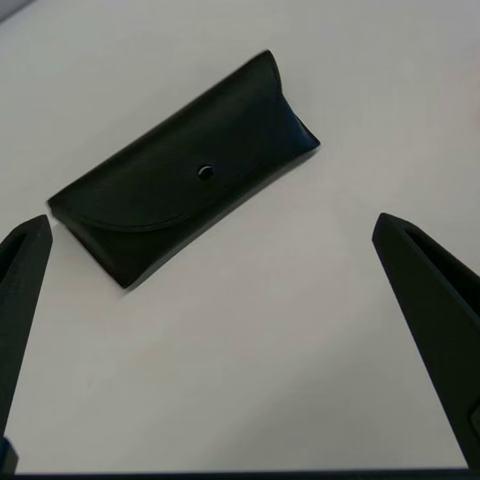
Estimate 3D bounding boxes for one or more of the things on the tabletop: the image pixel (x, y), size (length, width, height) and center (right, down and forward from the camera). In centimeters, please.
black leather glasses case: [141, 205], [16.7, 6.7, 4.1], [-3.0, -4.2, 28.0] cm

